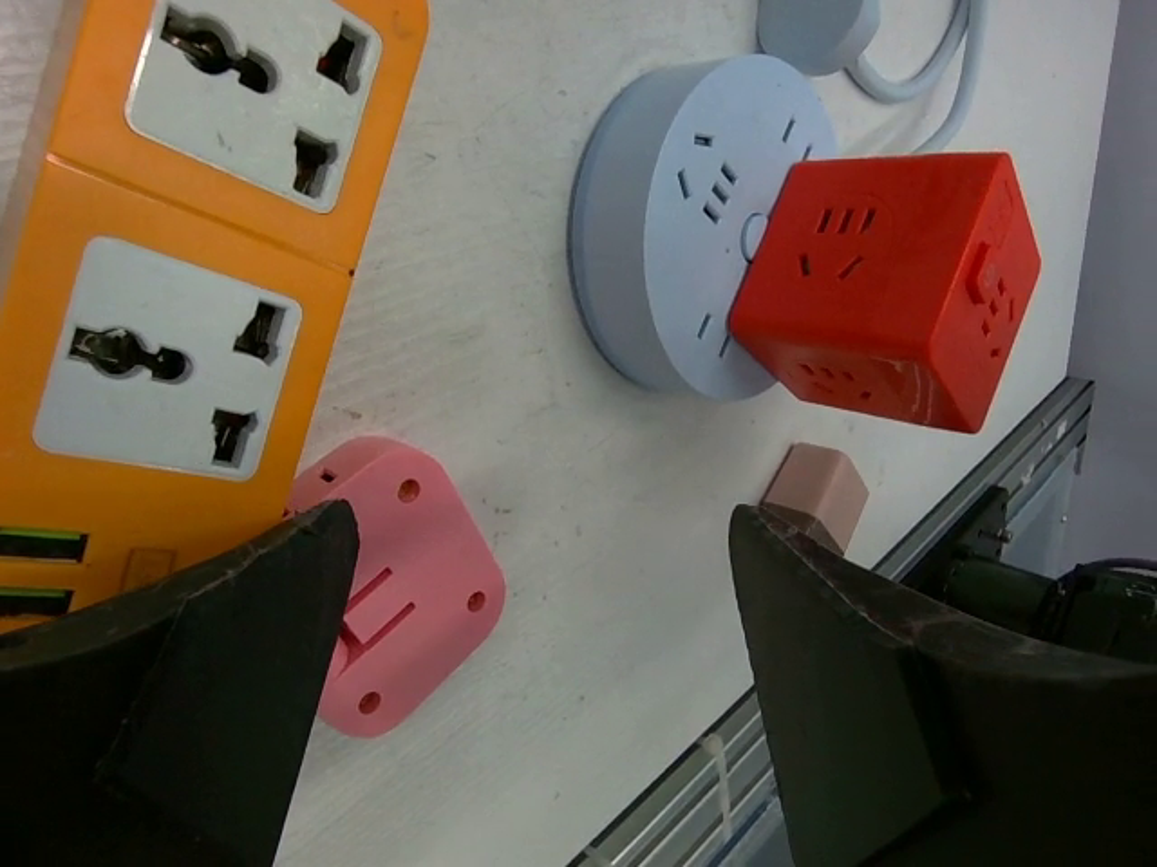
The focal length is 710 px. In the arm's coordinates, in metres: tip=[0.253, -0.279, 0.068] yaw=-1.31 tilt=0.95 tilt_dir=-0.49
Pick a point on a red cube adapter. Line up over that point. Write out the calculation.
Red cube adapter: pixel (890, 284)
Spot straight below the gripper: (447, 484)
Error right in the image: about 0.095 m
Error up in the image: about 0.048 m
Image right, in the arm's axes = (cos(yaw), sin(yaw)) = (cos(-1.31), sin(-1.31)) = (0.258, -0.966)
Image up, in the arm's axes = (-sin(yaw), cos(yaw)) = (0.966, 0.258)
Move = error right * image right + error up * image up = 0.095 * (0.258, -0.966) + 0.048 * (0.966, 0.258) = (0.071, -0.079) m
Target = tip + move = (0.253, -0.279) + (0.071, -0.079) = (0.324, -0.358) m
Length of the move = sqrt(0.071^2 + (-0.079)^2) = 0.106 m
Lined up already (within 0.02 m)? 0.106 >= 0.02, so no
